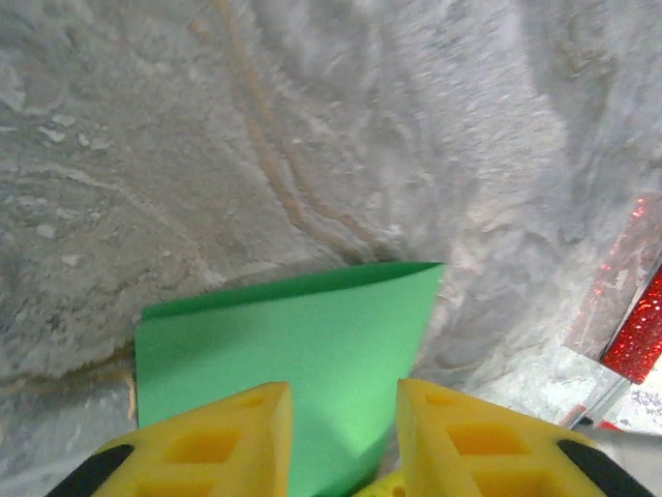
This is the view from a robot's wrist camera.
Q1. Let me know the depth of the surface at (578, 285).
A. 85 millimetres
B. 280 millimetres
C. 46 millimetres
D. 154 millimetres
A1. B.

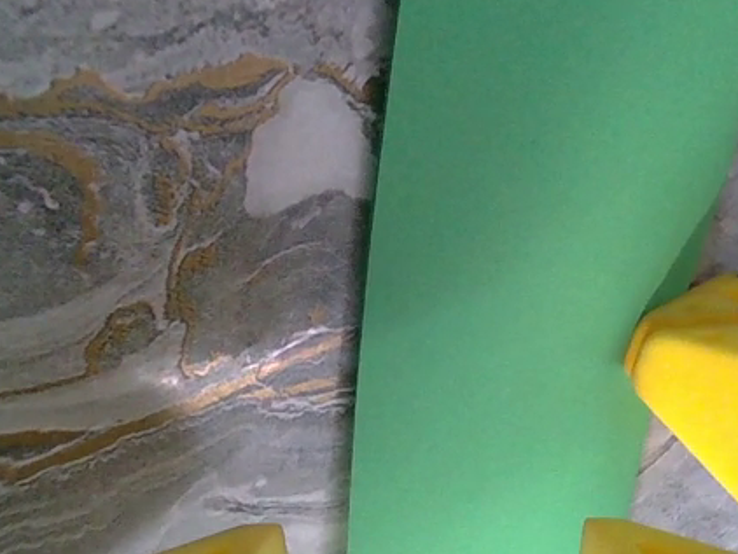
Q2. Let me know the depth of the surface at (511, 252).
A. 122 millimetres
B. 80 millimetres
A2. A.

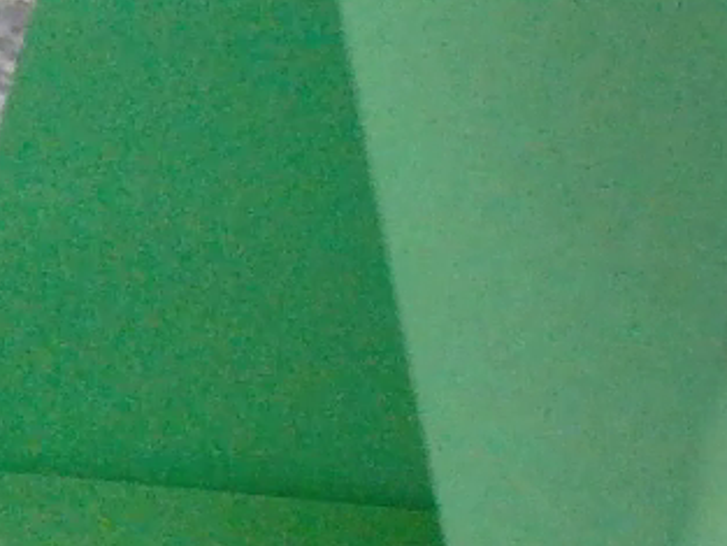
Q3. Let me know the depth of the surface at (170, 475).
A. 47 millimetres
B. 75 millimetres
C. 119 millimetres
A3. B.

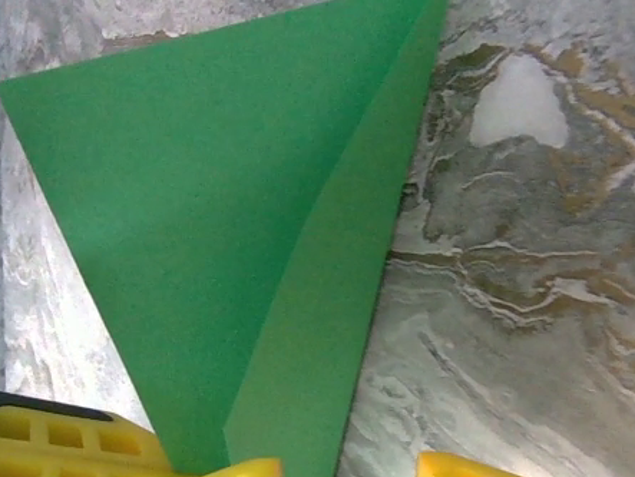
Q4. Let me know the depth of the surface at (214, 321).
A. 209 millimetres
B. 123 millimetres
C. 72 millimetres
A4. B.

